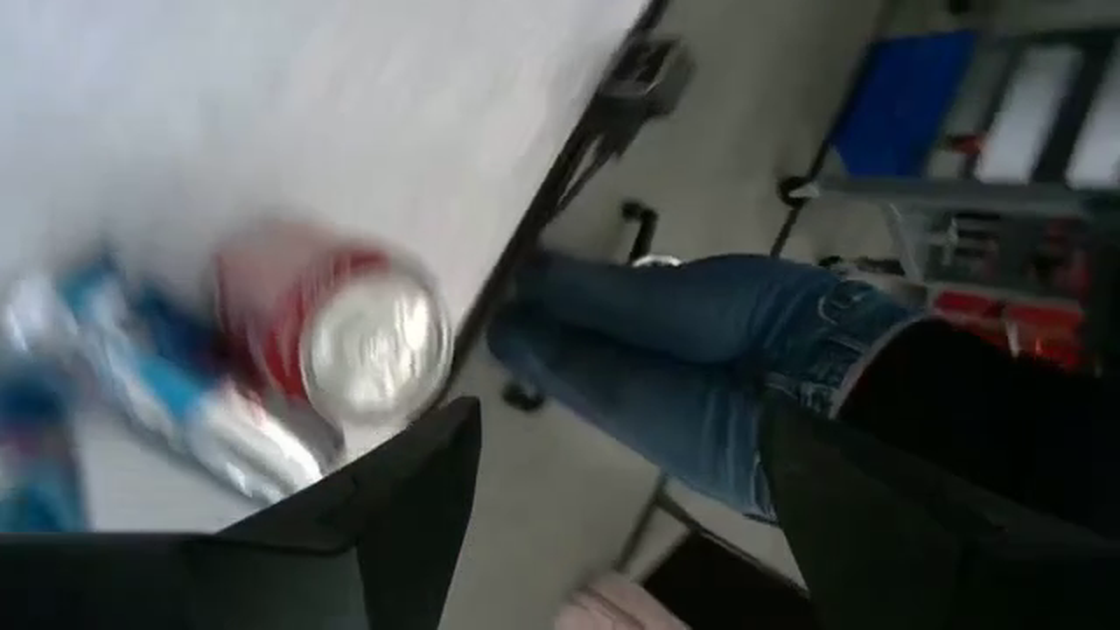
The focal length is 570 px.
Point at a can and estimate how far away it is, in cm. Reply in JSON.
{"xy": [333, 314], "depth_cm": 17.5}
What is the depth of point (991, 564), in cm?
5.5
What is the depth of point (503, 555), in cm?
159.3
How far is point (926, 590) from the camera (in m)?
0.063
